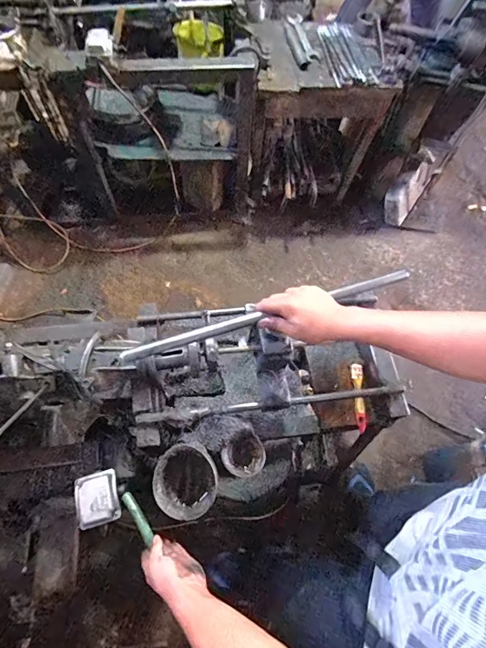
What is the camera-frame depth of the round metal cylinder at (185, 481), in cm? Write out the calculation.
Opposite edges: (185, 443), (185, 522)
Physical size across the line of sight ≈ 15.0 cm
Size in the image = 522 − 443 = 79 px
Focal length ≈ 360 px
Distance from the camera = focal length × physical size / size in the image = 360 × 15.0 / 79 = 68.4 cm
